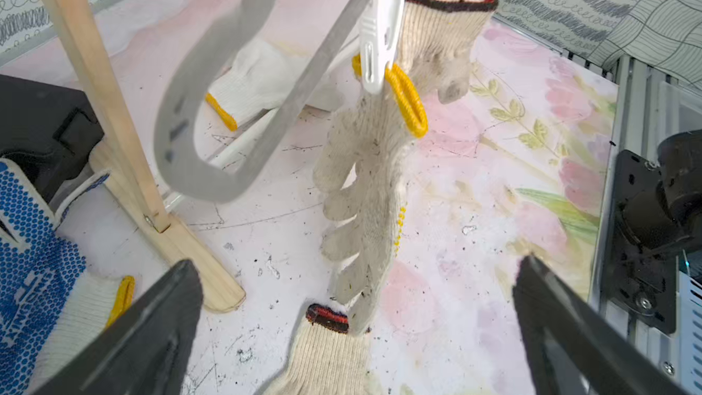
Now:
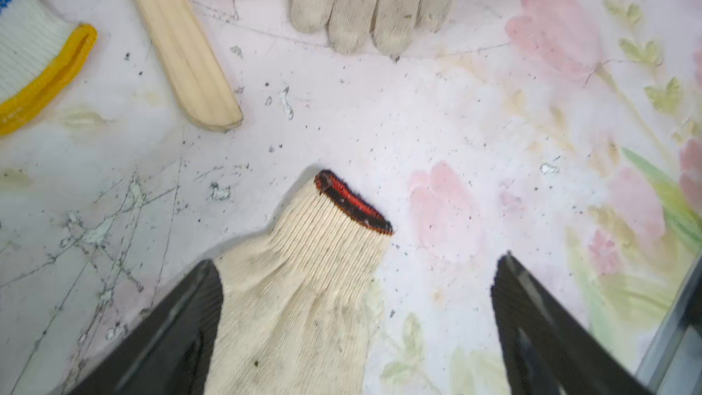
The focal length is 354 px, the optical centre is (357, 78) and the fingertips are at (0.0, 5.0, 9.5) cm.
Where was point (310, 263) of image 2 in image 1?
[320, 378]
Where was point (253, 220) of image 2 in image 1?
[273, 365]
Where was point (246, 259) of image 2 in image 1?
out of view
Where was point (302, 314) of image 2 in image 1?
out of view
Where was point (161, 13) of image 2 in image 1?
[173, 244]
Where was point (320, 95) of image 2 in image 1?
[294, 251]
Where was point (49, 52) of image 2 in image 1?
[107, 307]
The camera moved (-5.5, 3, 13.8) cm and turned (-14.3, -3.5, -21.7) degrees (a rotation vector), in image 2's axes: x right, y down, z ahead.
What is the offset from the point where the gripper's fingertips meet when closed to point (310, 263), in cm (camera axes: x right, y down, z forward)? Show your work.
In image 1: (320, 378)
Lens distortion: small, but non-square pixels can throw off triangulation
Depth by eye: about 21.5 cm
Right of the camera: about -2.8 cm
Down from the camera: about 10.5 cm
From the fingertips = (right, down, depth) - fingertips = (-2.8, 10.5, 21.5) - (0.0, 5.0, 9.5) = (-2.8, 5.5, 12.0) cm
If I closed now, would that point be between the fingertips? no
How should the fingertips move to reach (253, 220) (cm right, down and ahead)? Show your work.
In image 1: (273, 365)
Lens distortion: small, but non-square pixels can throw off triangulation
Depth by eye: about 21.7 cm
Right of the camera: about -6.4 cm
Down from the camera: about 8.2 cm
From the fingertips = (right, down, depth) - fingertips = (-6.4, 8.2, 21.7) - (0.0, 5.0, 9.5) = (-6.4, 3.2, 12.2) cm
If I closed now, would that point be between the fingertips? no
